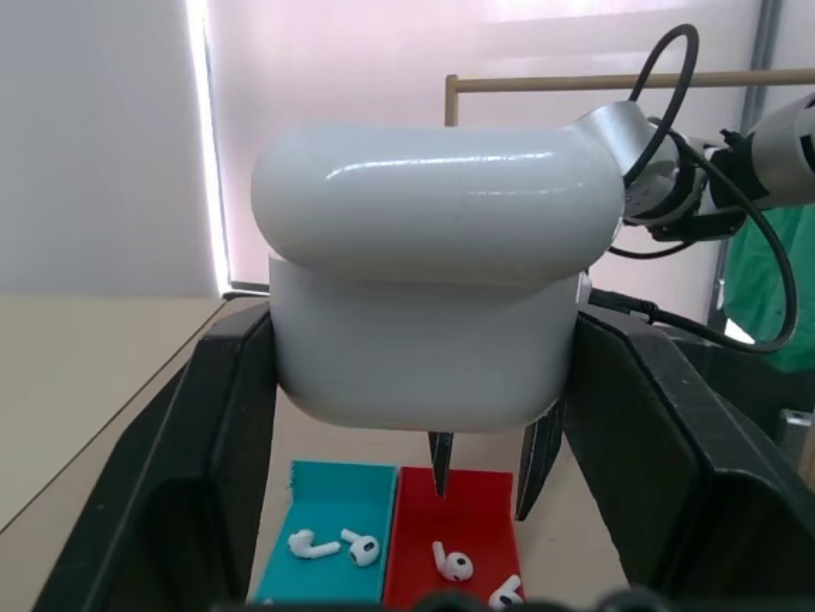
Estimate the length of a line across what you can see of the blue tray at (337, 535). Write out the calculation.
Real size ~ 6.6 cm
Edges: (282, 529), (387, 542)
Size in pixels = sqrt((387 - 282)**2 + (542 - 529)**2) = 106 px
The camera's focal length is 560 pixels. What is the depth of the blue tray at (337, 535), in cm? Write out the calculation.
Depth = focal length * real size / size in pixels = 560 * 6.6 / 106 = 34.9 cm
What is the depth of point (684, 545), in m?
0.06
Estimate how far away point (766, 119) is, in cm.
32.6
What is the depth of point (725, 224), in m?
0.35
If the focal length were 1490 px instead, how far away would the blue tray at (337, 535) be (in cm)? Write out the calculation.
Depth = focal length * real size / size in pixels = 1490 * 6.6 / 106 = 92.8 cm
